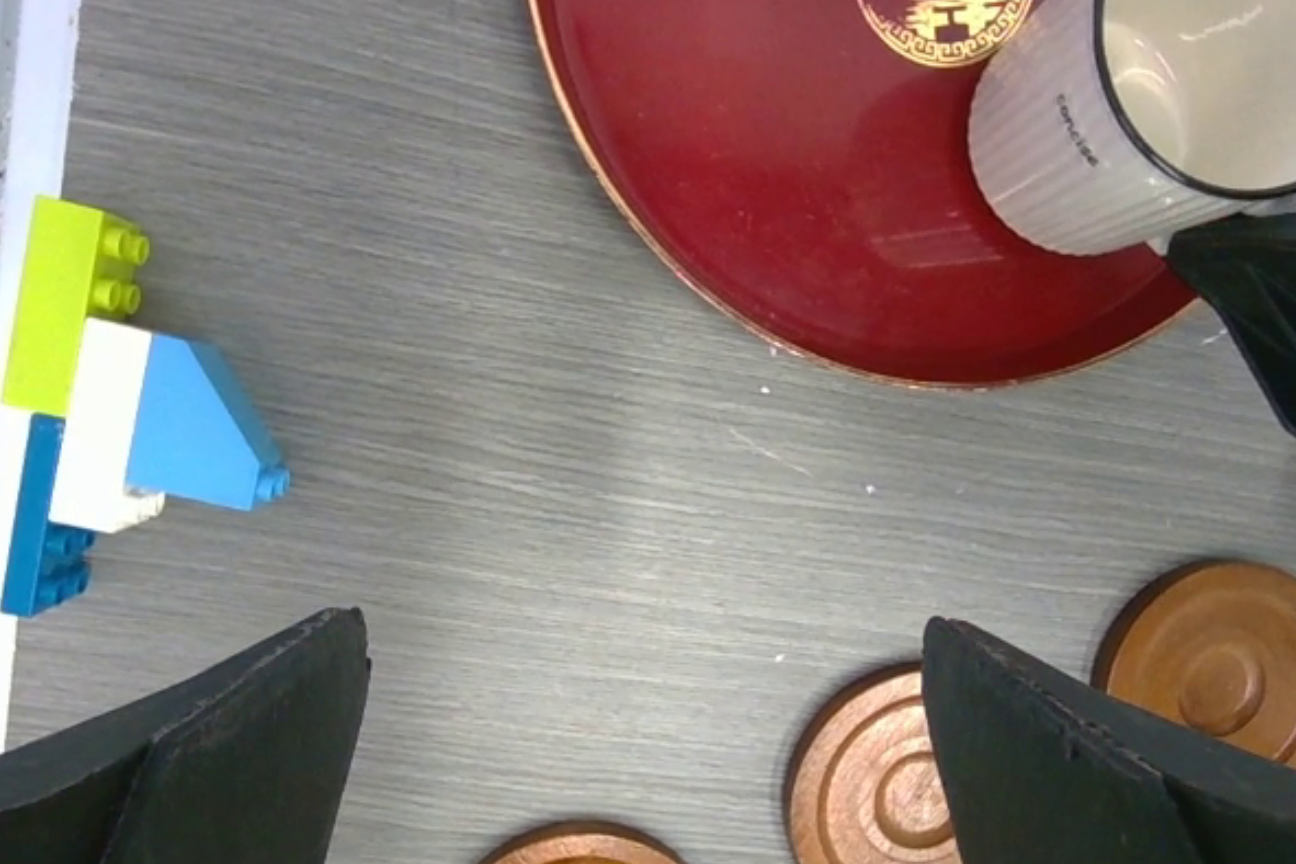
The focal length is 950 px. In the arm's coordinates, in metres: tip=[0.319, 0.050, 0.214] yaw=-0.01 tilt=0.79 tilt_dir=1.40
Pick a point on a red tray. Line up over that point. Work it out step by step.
Red tray: at (770, 137)
Spot straight below the gripper: (566, 517)
Error right in the picture ≈ 0.073 m
Error up in the picture ≈ 0.136 m
Picture right, in the arm's axes = (cos(yaw), sin(yaw)) = (cos(-0.01), sin(-0.01)) = (1.000, -0.010)
Picture up, in the arm's axes = (-sin(yaw), cos(yaw)) = (0.010, 1.000)
Move = error right * picture right + error up * picture up = 0.073 * (1.000, -0.010) + 0.136 * (0.010, 1.000) = (0.074, 0.135) m
Goal = tip + move = (0.319, 0.050) + (0.074, 0.135) = (0.393, 0.185) m
Length of the move = sqrt(0.074^2 + 0.135^2) = 0.154 m
Lined up to begin with (within 0.02 m)? 0.154 >= 0.02, so no
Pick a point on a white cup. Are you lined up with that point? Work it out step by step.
White cup: at (1178, 99)
Spot straight below the gripper: (566, 517)
Error right in the picture ≈ 0.199 m
Error up in the picture ≈ 0.139 m
Picture right, in the arm's axes = (cos(yaw), sin(yaw)) = (cos(-0.01), sin(-0.01)) = (1.000, -0.010)
Picture up, in the arm's axes = (-sin(yaw), cos(yaw)) = (0.010, 1.000)
Move = error right * picture right + error up * picture up = 0.199 * (1.000, -0.010) + 0.139 * (0.010, 1.000) = (0.200, 0.137) m
Goal = tip + move = (0.319, 0.050) + (0.200, 0.137) = (0.519, 0.187) m
Length of the move = sqrt(0.200^2 + 0.137^2) = 0.242 m
Lined up (within 0.02 m)? 0.242 >= 0.02, so no
